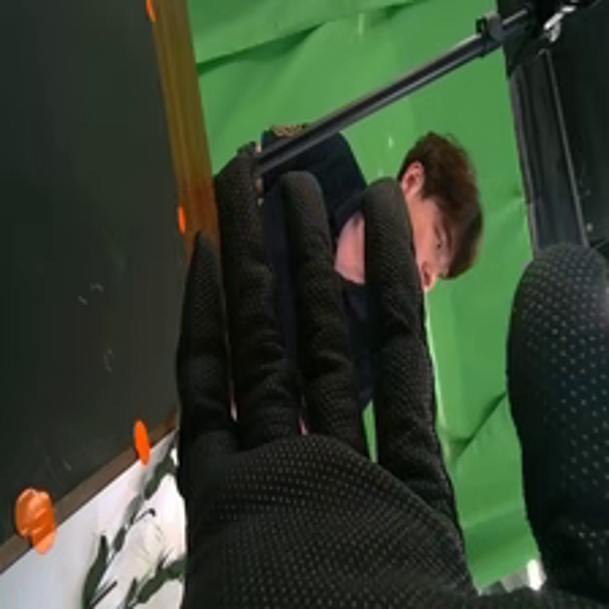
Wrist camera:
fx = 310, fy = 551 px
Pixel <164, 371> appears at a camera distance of 279 mm.
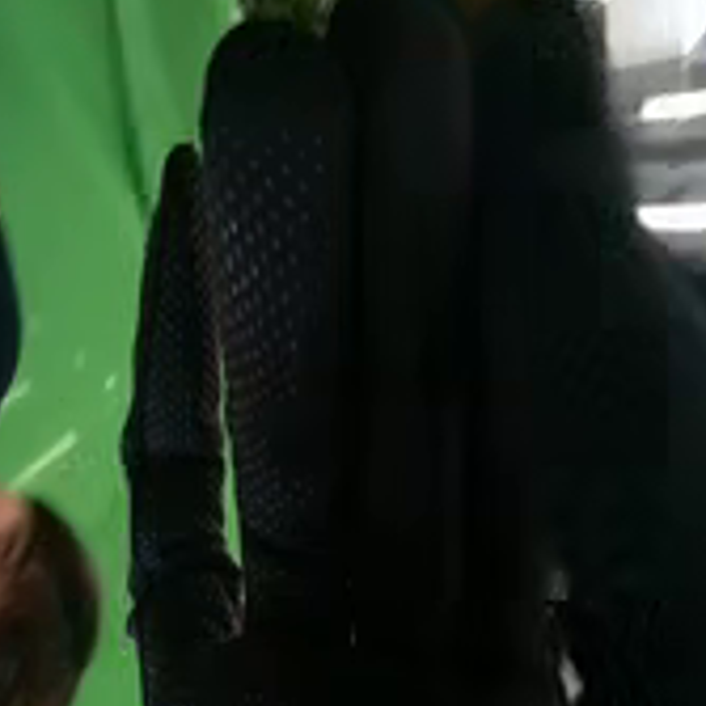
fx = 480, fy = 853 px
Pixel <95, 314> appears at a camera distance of 1206 mm.
